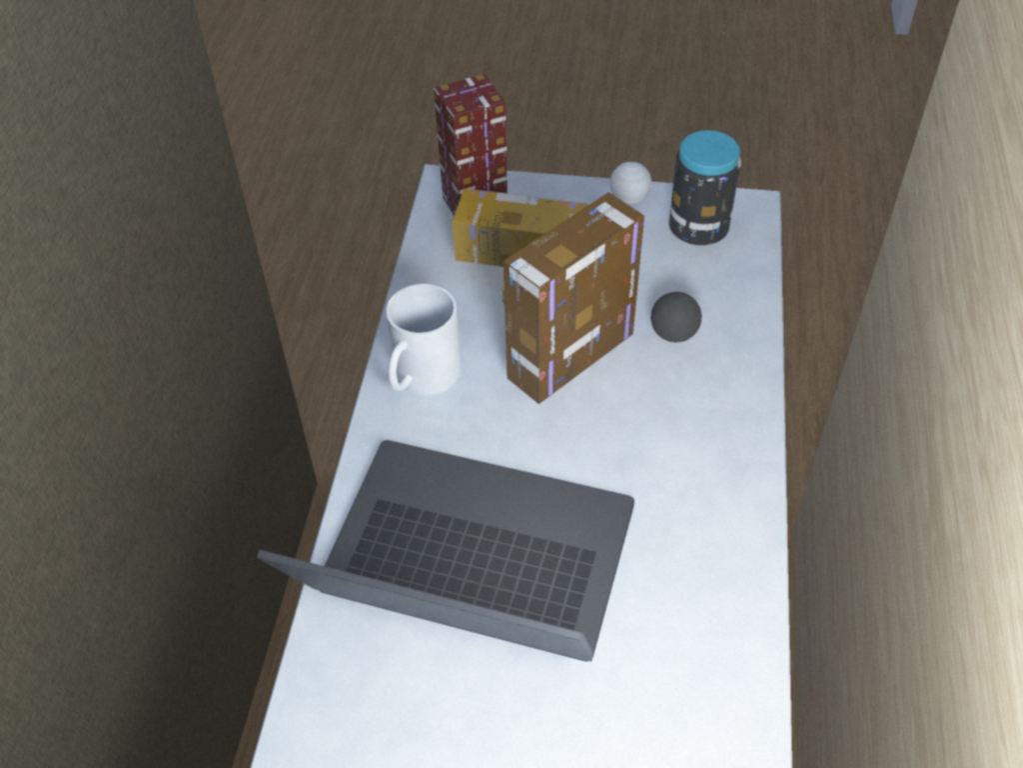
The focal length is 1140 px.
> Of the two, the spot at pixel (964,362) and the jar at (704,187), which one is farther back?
The jar at (704,187).
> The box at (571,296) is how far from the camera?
1.34 metres.
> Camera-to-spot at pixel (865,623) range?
1.63 metres.
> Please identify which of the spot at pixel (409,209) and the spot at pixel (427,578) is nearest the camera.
The spot at pixel (427,578).
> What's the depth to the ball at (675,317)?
1.45 metres.
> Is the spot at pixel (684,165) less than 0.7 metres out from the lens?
No.
